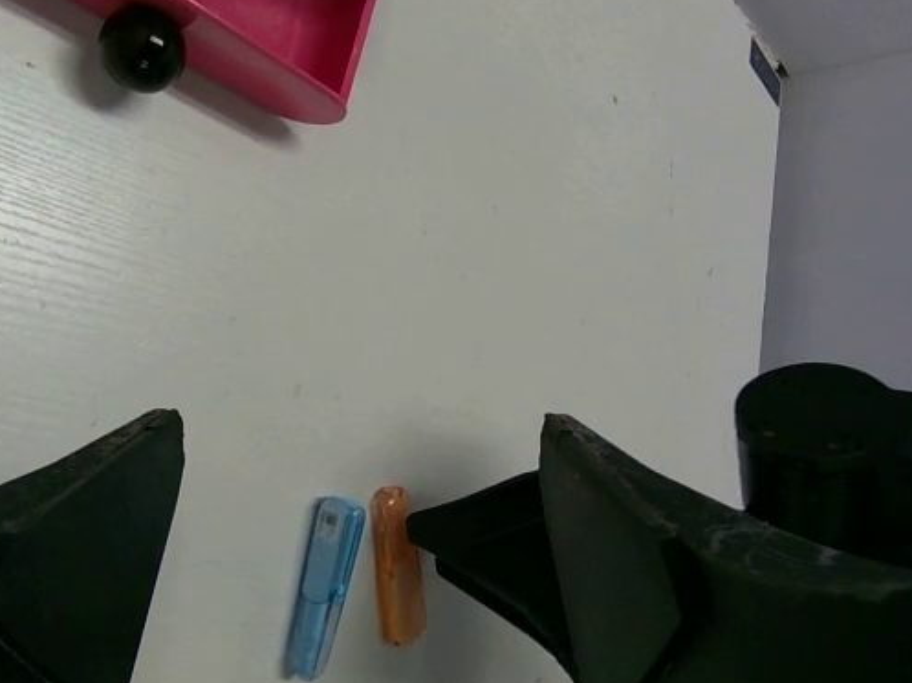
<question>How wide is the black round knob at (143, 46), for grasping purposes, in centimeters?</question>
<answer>2.8 cm</answer>
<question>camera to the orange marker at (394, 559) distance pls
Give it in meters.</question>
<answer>0.381 m</answer>
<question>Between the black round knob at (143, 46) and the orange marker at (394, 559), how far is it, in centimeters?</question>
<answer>26.9 cm</answer>
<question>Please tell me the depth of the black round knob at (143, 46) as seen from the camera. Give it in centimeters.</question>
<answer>25.2 cm</answer>
